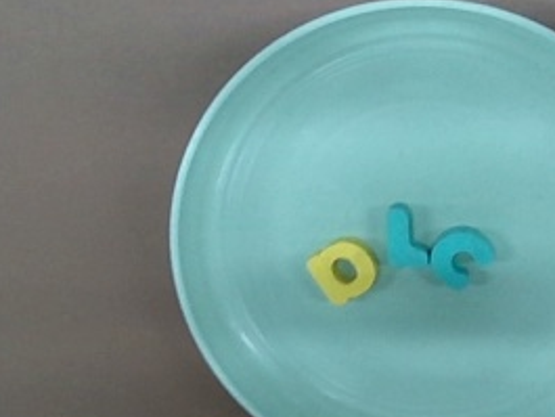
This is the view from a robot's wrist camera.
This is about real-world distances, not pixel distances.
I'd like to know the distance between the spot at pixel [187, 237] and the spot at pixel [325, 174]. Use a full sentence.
A string stretched from the spot at pixel [187, 237] to the spot at pixel [325, 174] would measure 0.060 m.
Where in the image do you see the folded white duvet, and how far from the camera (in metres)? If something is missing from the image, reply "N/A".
N/A
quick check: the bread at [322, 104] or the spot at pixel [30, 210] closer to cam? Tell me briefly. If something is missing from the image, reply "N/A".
N/A
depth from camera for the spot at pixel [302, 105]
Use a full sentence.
From the lens, the spot at pixel [302, 105] is about 0.318 m away.
